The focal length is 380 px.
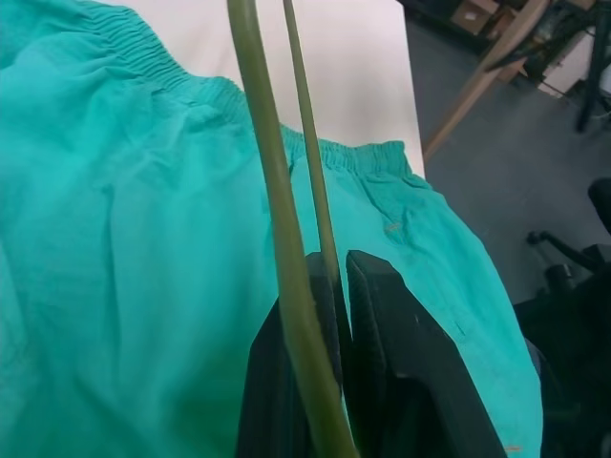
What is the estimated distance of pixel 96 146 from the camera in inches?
6.88

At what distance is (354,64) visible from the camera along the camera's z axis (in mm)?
361

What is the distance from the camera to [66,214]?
5.89 inches

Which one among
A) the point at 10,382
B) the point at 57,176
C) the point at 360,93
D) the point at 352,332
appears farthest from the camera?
the point at 360,93

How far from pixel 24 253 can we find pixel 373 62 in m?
0.35

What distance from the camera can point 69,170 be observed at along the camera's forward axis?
16.2 cm

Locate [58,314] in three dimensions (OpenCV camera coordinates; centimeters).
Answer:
(-8.7, 2.9, 13.0)

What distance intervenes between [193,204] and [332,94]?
189 mm

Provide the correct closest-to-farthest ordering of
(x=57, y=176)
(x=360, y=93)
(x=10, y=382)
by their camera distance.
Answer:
(x=10, y=382)
(x=57, y=176)
(x=360, y=93)

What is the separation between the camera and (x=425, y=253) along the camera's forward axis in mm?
215

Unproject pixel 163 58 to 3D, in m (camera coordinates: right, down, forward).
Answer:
(-0.084, -0.103, 0.218)

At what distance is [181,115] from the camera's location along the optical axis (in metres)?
0.20

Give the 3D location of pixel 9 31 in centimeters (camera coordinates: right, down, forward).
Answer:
(-14.5, -9.9, 18.0)

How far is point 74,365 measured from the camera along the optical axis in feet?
0.40

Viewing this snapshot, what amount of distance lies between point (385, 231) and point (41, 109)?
184 millimetres

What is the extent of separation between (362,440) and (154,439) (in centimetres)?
8.4

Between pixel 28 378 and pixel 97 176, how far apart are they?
87 mm

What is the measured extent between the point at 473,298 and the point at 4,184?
226 millimetres

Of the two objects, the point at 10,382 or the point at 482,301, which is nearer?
the point at 10,382

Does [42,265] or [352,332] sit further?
[42,265]

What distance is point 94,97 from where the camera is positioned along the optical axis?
18.7 cm

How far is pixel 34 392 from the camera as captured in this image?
11.6cm

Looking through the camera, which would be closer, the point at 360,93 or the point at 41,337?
the point at 41,337
